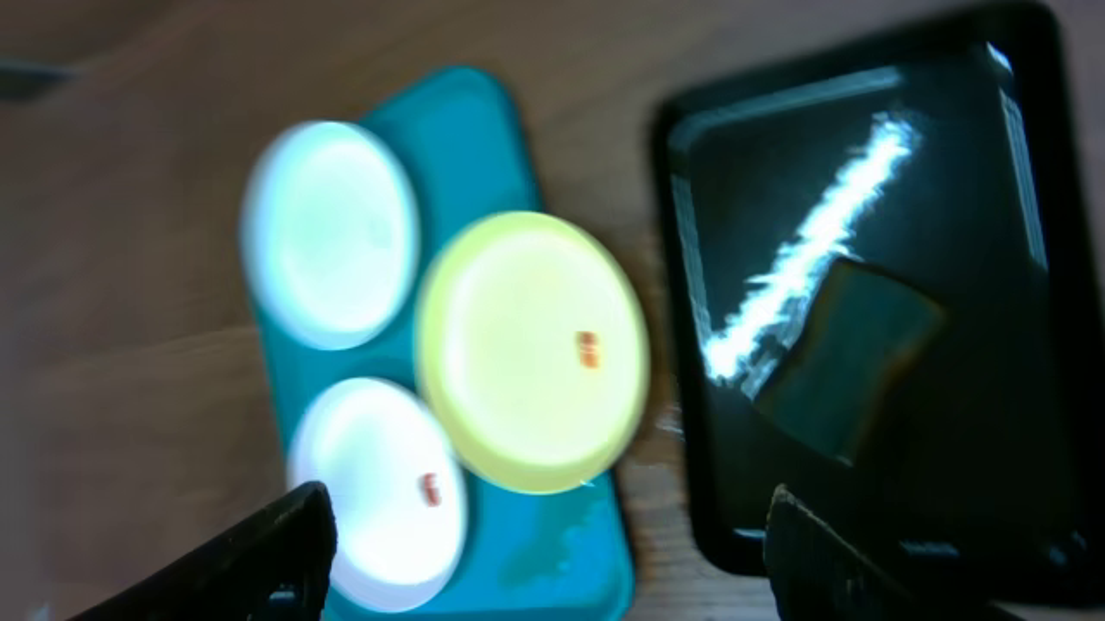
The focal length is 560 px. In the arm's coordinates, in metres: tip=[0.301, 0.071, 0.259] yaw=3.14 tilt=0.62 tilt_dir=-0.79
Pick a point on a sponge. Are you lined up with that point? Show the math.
Sponge: pixel (857, 352)
Going straight down, the gripper lands at: (751, 365)
Offset right in the picture ≈ 0.055 m
Offset up in the picture ≈ 0.009 m
Picture right, in the arm's axes = (cos(yaw), sin(yaw)) = (cos(3.14), sin(3.14)) = (-1.000, 0.002)
Picture up, in the arm's axes = (-sin(yaw), cos(yaw)) = (-0.002, -1.000)
Move = offset right × picture right + offset up × picture up = 0.055 × (-1.000, 0.002) + 0.009 × (-0.002, -1.000) = (-0.055, -0.009) m
New position = tip + move = (0.301, 0.071) + (-0.055, -0.009) = (0.246, 0.062) m
Length of the move = √((-0.055)² + (-0.009)²) = 0.056 m
Lined up (within 0.02 m)? 0.056 ≥ 0.02, so no
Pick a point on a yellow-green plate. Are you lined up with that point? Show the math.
Yellow-green plate: pixel (525, 352)
Going straight down, the gripper lands at: (751, 365)
Offset right in the picture ≈ -0.150 m
Offset up in the picture ≈ 0.002 m
Picture right, in the arm's axes = (cos(yaw), sin(yaw)) = (cos(3.14), sin(3.14)) = (-1.000, 0.002)
Picture up, in the arm's axes = (-sin(yaw), cos(yaw)) = (-0.002, -1.000)
Move = offset right × picture right + offset up × picture up = -0.150 × (-1.000, 0.002) + 0.002 × (-0.002, -1.000) = (0.150, -0.002) m
New position = tip + move = (0.301, 0.071) + (0.150, -0.002) = (0.451, 0.069) m
Length of the move = √(0.150² + (-0.002)²) = 0.150 m
Lined up (within 0.02 m)? 0.150 ≥ 0.02, so no
